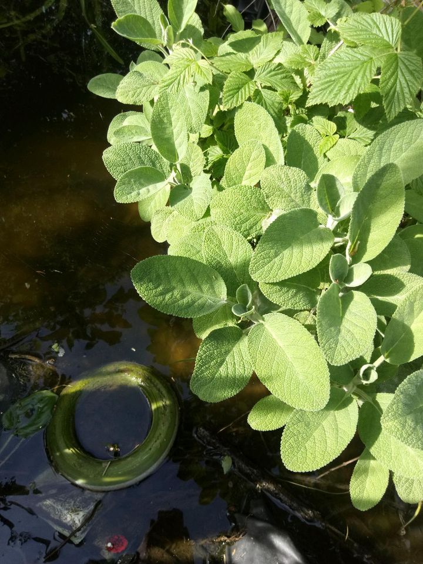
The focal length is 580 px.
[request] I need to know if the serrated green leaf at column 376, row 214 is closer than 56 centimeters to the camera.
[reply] yes
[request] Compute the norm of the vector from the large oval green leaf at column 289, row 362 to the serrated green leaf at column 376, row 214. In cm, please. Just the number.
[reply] 11
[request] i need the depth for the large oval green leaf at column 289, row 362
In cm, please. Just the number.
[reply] 37
